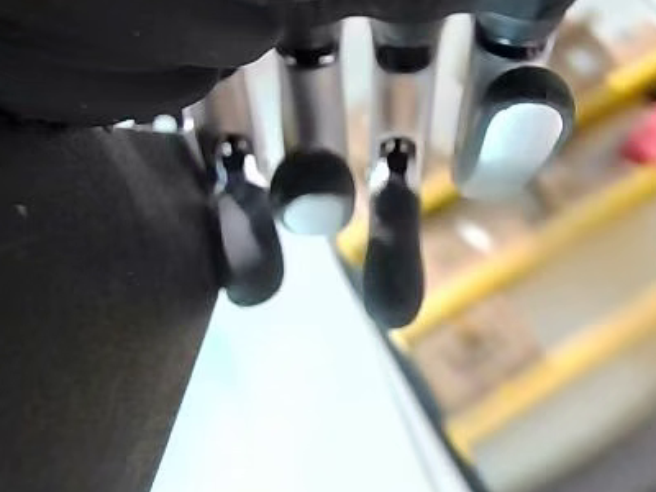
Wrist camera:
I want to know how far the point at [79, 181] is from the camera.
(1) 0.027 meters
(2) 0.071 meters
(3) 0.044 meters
2

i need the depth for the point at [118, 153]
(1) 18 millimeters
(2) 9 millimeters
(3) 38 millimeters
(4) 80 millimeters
4

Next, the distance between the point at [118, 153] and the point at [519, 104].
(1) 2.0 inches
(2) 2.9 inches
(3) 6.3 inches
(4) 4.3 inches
2

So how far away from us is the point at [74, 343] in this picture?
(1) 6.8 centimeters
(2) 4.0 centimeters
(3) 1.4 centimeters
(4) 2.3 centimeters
1

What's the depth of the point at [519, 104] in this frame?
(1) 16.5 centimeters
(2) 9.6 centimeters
2

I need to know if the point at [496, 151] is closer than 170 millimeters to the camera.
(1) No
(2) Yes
2

